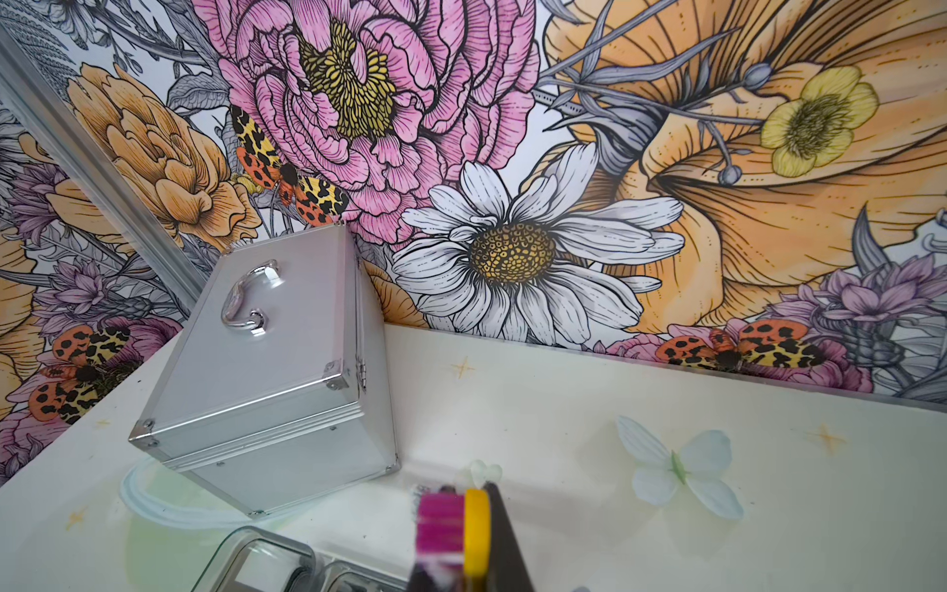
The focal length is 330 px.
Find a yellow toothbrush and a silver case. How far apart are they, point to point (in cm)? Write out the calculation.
Yellow toothbrush: pixel (476, 534), depth ≈ 7.1 cm
Silver case: pixel (277, 368), depth ≈ 26.5 cm
Gap in the image plane ≈ 15.3 cm
Depth gap = 26.5 − 7.1 = 19.4 cm
Straight-line distance = √(gap in the image plane² + depth gap²) = √(15.3² + 19.4²) = 24.7 cm
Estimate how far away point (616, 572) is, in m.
0.276
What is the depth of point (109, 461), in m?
0.420
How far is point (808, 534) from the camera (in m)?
0.277
